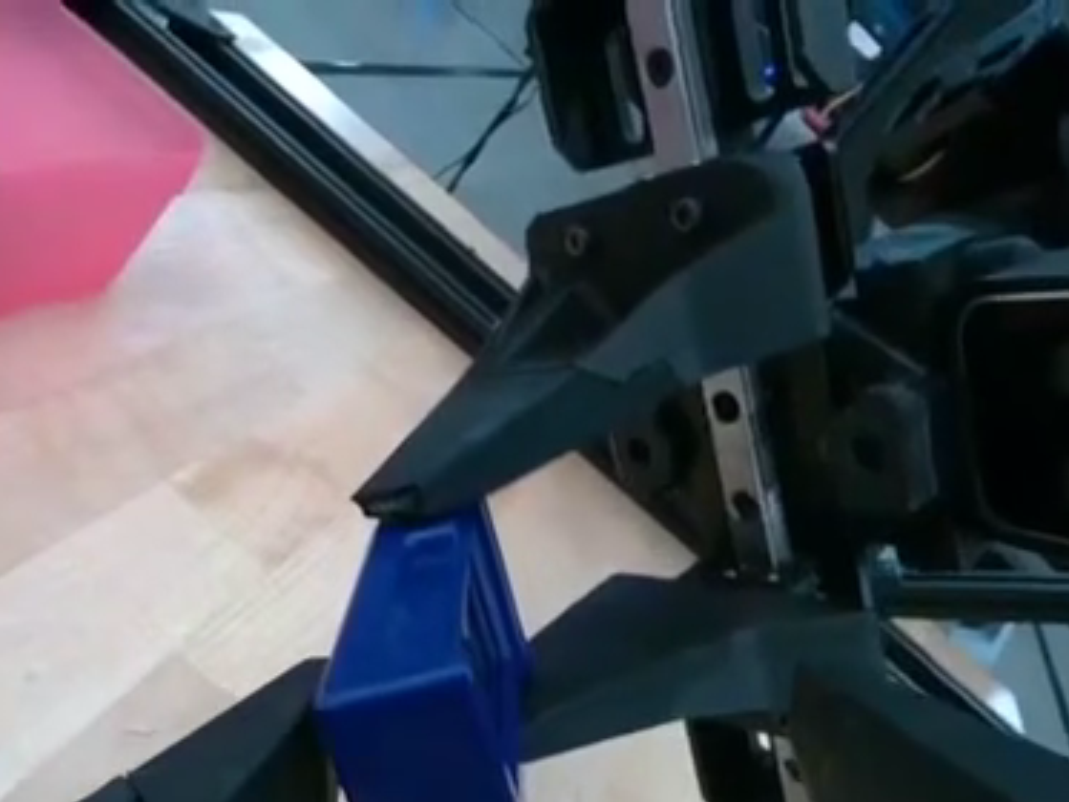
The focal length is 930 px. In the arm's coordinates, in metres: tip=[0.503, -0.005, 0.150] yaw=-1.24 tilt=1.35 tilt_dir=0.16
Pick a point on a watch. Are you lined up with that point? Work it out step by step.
Watch: pixel (431, 731)
Spot straight below the gripper: (520, 729)
Offset right in the picture ≈ -0.018 m
Offset up in the picture ≈ -0.016 m
Picture right, in the arm's axes = (cos(yaw), sin(yaw)) = (cos(-1.24), sin(-1.24)) = (0.325, -0.946)
Picture up, in the arm's axes = (-sin(yaw), cos(yaw)) = (0.946, 0.325)
Move = offset right * picture right + offset up * picture up = -0.018 * (0.325, -0.946) + (-0.016) * (0.946, 0.325) = (-0.021, 0.012) m
New position = tip + move = (0.503, -0.005) + (-0.021, 0.012) = (0.482, 0.007) m
Distance to move = sqrt((-0.021)^2 + 0.012^2) = 0.024 m
Lined up (within 0.02 m)? 0.024 >= 0.02, so no
